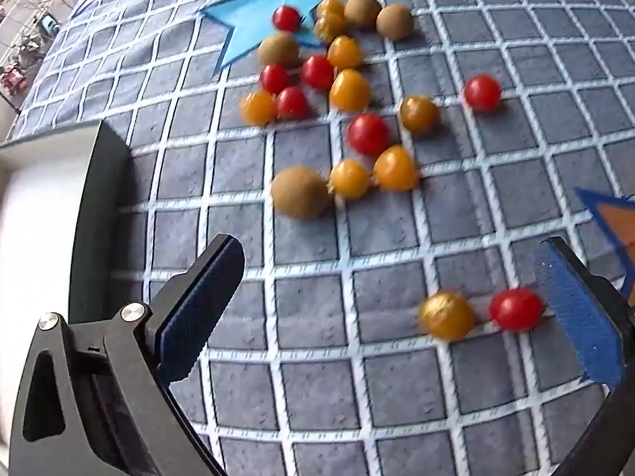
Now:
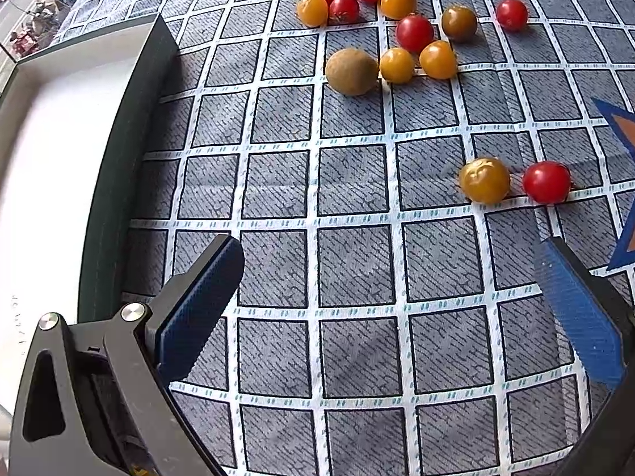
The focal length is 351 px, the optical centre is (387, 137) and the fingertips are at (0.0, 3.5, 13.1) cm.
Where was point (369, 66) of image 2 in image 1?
[317, 189]
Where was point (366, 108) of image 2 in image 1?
[319, 230]
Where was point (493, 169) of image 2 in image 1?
[455, 310]
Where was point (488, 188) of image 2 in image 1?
[450, 329]
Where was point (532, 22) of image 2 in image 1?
[506, 97]
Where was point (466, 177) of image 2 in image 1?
[426, 318]
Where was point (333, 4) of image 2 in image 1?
[279, 98]
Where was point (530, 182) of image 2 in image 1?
[498, 313]
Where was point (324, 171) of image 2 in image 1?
[281, 303]
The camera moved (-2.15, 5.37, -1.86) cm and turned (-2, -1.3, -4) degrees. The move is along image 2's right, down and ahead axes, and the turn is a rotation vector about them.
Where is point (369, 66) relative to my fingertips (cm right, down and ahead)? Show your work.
In image 1: (317, 189)
Lens distortion: small
Corrected for the turn = (317, 189) rotated by (2, 1.3, 4) degrees = (323, 172)
Parallax in y = 172 - 66 = 106 px
Pixels from centre = 172 - 137 = 35 px
Depth = (focal length · move down - pixels from centre · move ahead) / parallax = (351 · 5.37 - 35 · (-1.86)) / 106 = (1884.87 - (-65.1)) / 106 = 1949.97 / 106 = 18.4 cm
Right of the camera = (x - centre x) · depth / focal length = (369 - 387) · 18.4 / 351 = -0.9 cm
Down from the camera = (y - centre y) · depth / focal length = (66 - 137) · 18.4 / 351 = -3.7 cm
From the fingertips = (right, down, depth) - fingertips = (-0.9, -3.7, 18.4) - (0.0, 3.5, 13.1) = (-0.9, -7.2, 5.3) cm
Between the fingers? no
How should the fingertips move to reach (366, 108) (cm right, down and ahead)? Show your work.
In image 1: (319, 230)
Lens distortion: small
Corrected for the turn = (319, 230) rotated by (2, 1.3, 4) degrees = (322, 212)
Parallax in y = 212 - 108 = 104 px
Pixels from centre = 212 - 137 = 75 px
Depth = (focal length · move down - pixels from centre · move ahead) / parallax = (351 · 5.37 - 75 · (-1.86)) / 104 = (1884.87 - (-139.5)) / 104 = 2024.37 / 104 = 19.5 cm
Right of the camera = (x - centre x) · depth / focal length = (366 - 387) · 19.5 / 351 = -1.2 cm
Down from the camera = (y - centre y) · depth / focal length = (108 - 137) · 19.5 / 351 = -1.6 cm
From the fingertips = (right, down, depth) - fingertips = (-1.2, -1.6, 19.5) - (0.0, 3.5, 13.1) = (-1.2, -5.1, 6.4) cm
Between the fingers? no
